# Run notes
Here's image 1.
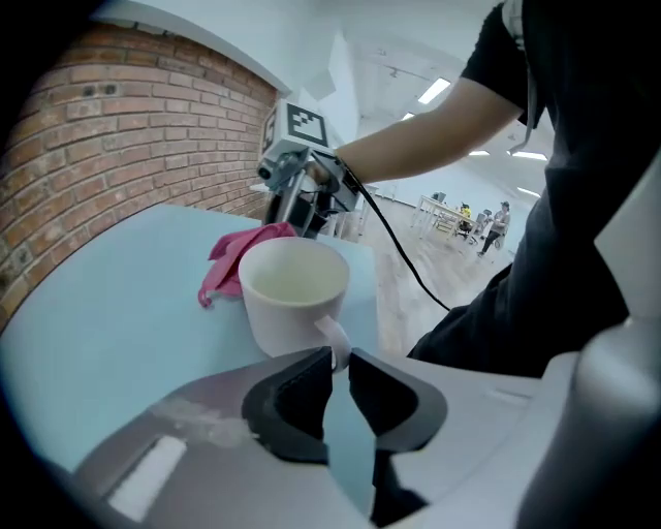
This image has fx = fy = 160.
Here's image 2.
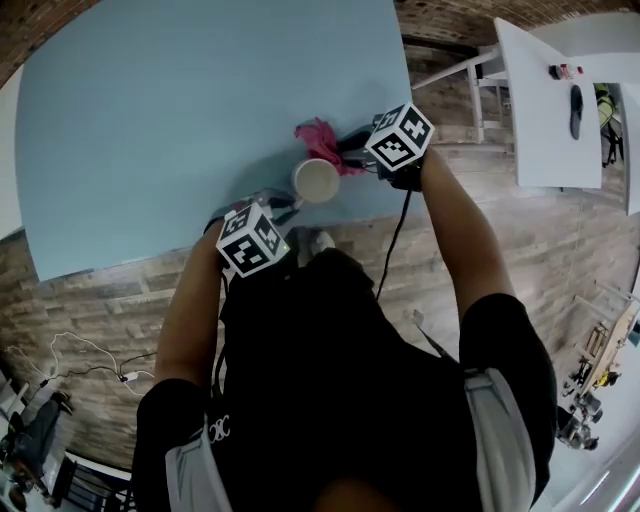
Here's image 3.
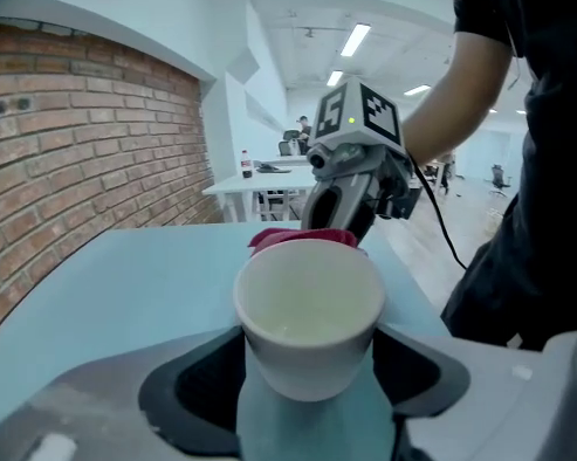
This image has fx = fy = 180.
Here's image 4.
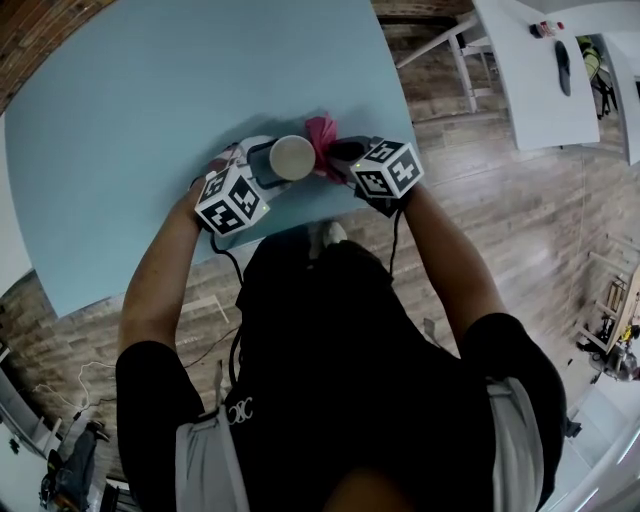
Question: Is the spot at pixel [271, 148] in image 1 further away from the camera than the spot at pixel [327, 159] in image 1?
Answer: Nope

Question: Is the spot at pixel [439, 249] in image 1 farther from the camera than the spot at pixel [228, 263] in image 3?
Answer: Yep

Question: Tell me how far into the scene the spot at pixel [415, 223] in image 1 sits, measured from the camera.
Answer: 332.9cm

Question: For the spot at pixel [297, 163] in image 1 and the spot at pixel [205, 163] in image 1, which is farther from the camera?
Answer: The spot at pixel [205, 163] in image 1

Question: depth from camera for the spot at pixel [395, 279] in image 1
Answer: 163.1cm

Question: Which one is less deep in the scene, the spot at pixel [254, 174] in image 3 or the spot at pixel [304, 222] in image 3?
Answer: The spot at pixel [304, 222] in image 3

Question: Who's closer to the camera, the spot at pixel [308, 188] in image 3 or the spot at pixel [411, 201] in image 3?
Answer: The spot at pixel [411, 201] in image 3

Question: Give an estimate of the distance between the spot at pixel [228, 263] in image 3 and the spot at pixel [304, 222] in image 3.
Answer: 14.2cm

